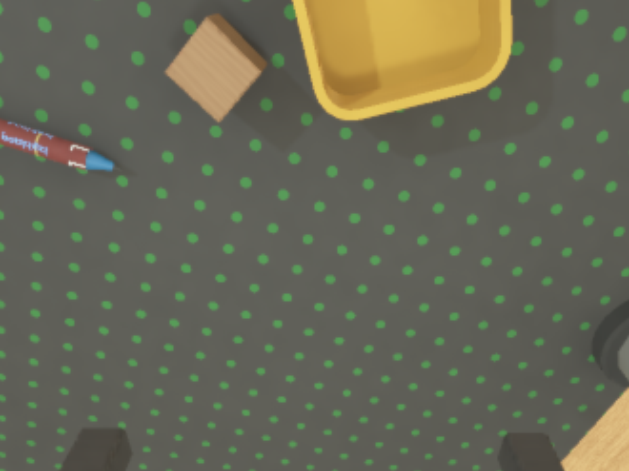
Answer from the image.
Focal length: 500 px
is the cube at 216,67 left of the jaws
yep

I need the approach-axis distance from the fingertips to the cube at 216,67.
The cube at 216,67 is 224 mm ahead.

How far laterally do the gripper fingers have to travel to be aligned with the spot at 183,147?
It comes to 92 mm left.

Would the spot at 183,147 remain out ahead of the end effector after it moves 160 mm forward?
yep

